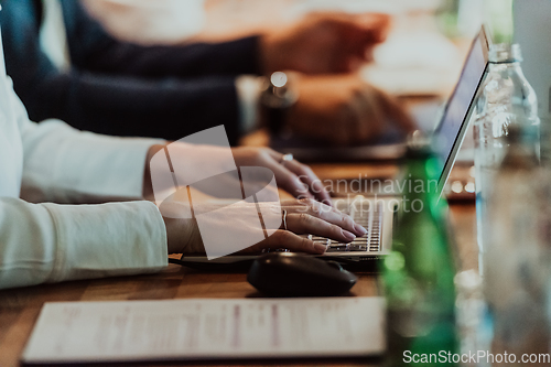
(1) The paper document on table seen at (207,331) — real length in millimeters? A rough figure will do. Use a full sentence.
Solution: The actual length of the paper document on table seen at (207,331) is close to 276 mm.
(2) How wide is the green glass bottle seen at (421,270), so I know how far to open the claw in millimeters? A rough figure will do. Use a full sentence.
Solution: The green glass bottle seen at (421,270) measures 55 mm across.
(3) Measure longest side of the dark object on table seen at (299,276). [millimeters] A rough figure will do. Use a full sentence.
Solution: Tip to tip, the dark object on table seen at (299,276) measures about 90 mm.
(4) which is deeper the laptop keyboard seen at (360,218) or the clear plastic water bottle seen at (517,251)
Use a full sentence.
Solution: Of the laptop keyboard seen at (360,218) and the clear plastic water bottle seen at (517,251), the camera is farther from the laptop keyboard.
